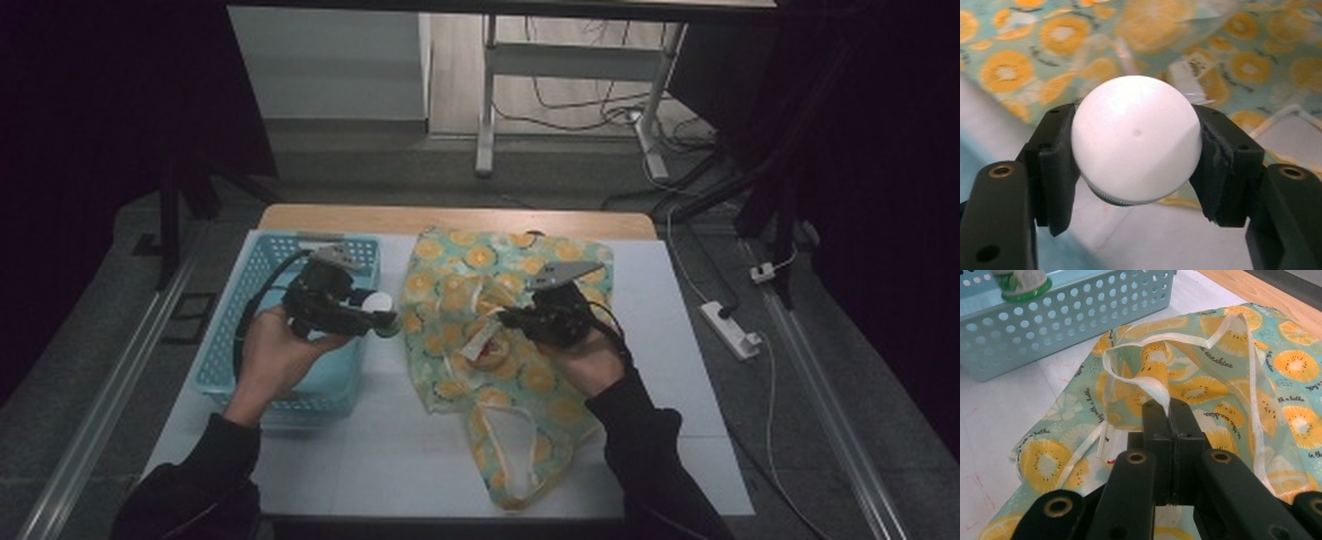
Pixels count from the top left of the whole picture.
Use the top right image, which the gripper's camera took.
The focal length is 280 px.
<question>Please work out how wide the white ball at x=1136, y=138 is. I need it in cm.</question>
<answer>~3.8 cm.</answer>
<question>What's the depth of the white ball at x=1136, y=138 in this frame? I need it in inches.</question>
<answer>~3.0 in.</answer>
